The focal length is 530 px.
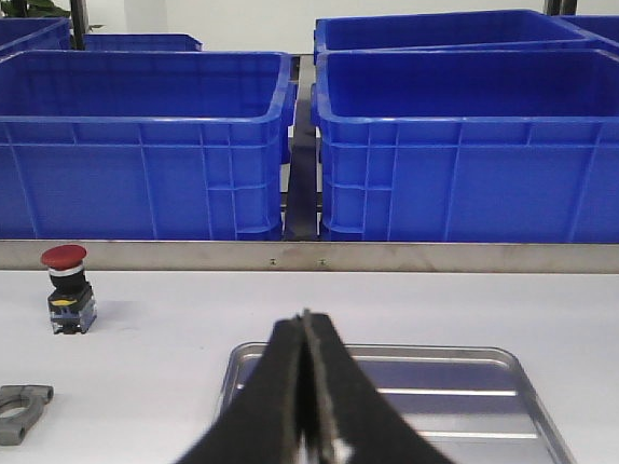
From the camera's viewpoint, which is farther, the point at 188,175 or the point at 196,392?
the point at 188,175

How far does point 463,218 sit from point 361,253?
11.0 cm

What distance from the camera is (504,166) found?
1.700 feet

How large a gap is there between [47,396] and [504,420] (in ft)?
1.081

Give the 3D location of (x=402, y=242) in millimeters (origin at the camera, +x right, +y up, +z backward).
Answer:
(98, -11, -560)

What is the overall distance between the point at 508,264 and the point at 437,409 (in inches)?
9.30

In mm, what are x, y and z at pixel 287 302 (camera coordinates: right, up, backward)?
(-22, -70, -528)

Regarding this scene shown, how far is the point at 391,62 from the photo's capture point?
72.3 centimetres

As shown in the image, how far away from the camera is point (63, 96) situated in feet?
2.521

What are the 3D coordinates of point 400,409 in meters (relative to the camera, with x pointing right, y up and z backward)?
(0.065, -0.127, -0.386)

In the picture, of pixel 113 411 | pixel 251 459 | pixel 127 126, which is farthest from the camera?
pixel 127 126

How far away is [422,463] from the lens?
6.6 centimetres

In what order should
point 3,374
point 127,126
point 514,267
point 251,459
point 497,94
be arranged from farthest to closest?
point 497,94, point 514,267, point 127,126, point 3,374, point 251,459

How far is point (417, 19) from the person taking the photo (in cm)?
91.1

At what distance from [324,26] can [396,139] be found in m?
0.468

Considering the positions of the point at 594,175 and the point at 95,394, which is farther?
the point at 594,175

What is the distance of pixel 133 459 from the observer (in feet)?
1.146

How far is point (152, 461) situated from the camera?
1.140 ft

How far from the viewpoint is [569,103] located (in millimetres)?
735

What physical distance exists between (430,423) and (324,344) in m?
0.307

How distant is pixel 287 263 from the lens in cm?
57.8

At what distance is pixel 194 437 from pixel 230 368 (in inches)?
2.59

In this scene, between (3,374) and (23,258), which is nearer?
(3,374)
